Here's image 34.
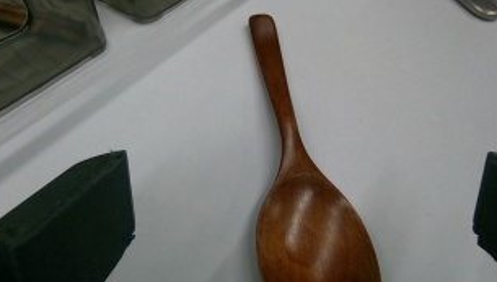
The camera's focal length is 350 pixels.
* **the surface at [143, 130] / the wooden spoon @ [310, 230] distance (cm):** 9
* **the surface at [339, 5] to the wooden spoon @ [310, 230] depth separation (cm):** 11
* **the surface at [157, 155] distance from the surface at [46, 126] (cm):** 6
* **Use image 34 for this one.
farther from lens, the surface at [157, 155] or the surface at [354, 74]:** surface at [354, 74]
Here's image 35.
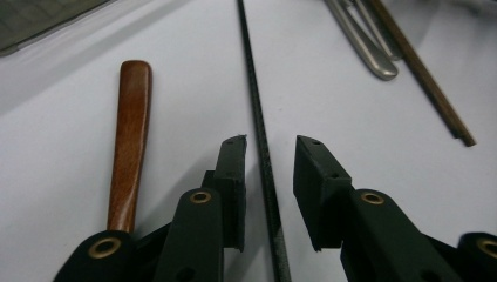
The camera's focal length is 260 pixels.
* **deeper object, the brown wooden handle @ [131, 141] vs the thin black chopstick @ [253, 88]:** thin black chopstick
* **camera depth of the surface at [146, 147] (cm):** 12
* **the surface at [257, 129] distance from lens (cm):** 14
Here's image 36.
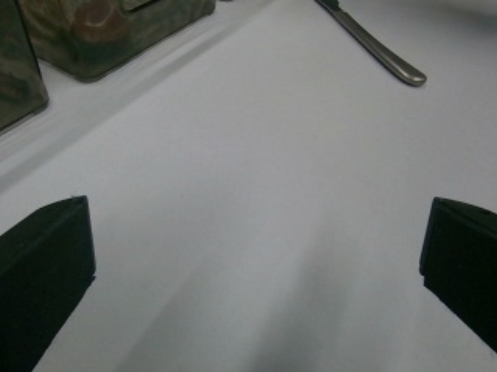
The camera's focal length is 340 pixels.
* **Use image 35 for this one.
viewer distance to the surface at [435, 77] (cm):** 19
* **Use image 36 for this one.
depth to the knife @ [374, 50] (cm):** 28
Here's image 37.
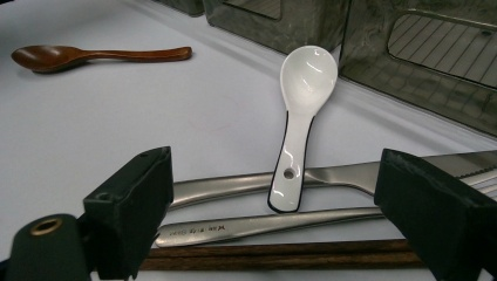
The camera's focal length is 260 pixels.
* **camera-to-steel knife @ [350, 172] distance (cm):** 14
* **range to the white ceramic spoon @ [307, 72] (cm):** 19
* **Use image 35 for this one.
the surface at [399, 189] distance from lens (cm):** 14
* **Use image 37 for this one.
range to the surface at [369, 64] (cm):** 18
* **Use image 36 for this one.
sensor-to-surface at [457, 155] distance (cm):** 21
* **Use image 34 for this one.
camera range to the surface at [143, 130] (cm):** 17
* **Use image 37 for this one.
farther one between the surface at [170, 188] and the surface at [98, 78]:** surface at [98, 78]
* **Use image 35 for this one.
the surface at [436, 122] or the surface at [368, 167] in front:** surface at [368, 167]
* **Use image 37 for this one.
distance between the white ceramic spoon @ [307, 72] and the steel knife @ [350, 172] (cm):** 9
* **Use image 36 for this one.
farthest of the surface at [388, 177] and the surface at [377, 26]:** surface at [377, 26]
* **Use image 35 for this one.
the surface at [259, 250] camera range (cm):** 11
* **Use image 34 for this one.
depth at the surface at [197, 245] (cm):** 14
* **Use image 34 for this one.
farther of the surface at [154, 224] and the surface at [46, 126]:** surface at [46, 126]
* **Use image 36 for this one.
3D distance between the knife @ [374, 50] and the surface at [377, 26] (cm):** 6
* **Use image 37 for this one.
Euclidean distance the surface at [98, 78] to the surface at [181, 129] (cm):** 12
